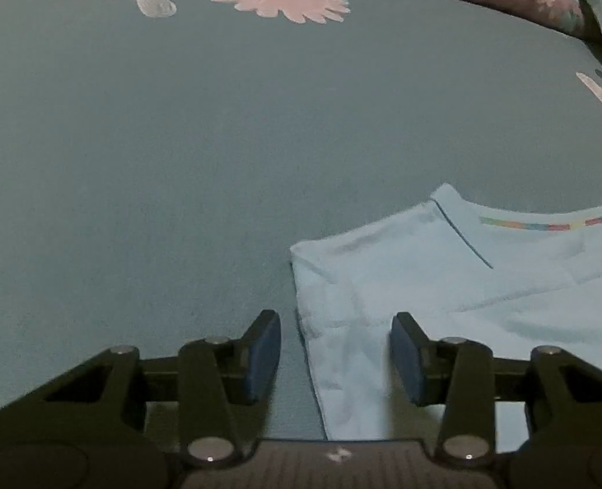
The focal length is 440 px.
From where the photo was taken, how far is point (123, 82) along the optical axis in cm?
25.6

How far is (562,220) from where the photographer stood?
22.9cm

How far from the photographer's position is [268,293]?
0.175 meters

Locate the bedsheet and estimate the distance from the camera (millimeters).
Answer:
(109, 174), 202 millimeters

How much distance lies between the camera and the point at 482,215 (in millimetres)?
222

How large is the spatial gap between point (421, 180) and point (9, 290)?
215 millimetres

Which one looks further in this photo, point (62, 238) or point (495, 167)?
point (495, 167)

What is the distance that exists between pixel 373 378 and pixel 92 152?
7.03 inches

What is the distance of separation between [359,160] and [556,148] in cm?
17.4

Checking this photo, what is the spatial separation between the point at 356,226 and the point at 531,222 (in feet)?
0.351

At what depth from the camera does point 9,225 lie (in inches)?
6.76

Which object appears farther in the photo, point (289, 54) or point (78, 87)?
point (289, 54)

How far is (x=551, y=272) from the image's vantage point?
202mm

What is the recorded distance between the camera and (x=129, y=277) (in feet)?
0.552

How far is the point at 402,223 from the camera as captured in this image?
210 millimetres

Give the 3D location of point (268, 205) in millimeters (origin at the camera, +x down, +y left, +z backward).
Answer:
(-18, 15, -205)

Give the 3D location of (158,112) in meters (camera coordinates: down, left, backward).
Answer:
(-0.077, 0.086, -0.240)

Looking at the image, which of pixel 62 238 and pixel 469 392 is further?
pixel 62 238
